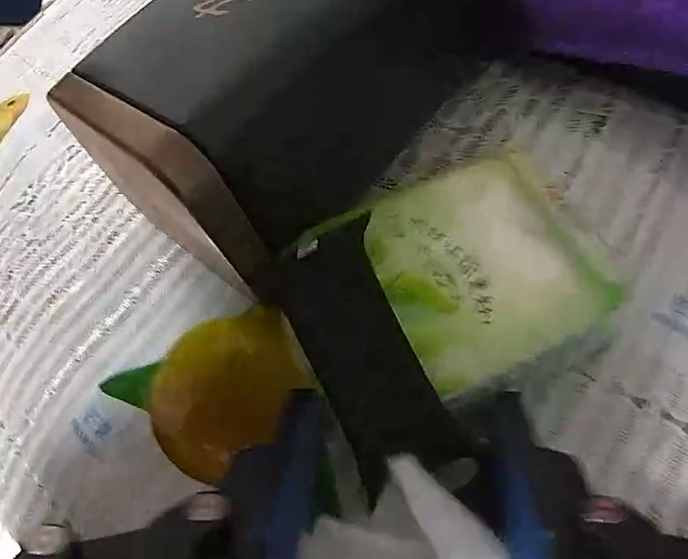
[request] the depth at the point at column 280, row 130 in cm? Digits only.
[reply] 12.0
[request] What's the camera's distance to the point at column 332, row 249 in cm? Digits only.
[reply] 12.6
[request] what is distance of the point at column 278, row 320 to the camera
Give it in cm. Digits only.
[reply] 15.4
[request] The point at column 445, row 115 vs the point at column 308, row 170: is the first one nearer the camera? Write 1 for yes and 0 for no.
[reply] 0
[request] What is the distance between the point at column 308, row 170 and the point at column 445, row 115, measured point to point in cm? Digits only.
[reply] 6.5
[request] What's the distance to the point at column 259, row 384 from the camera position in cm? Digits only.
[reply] 14.5
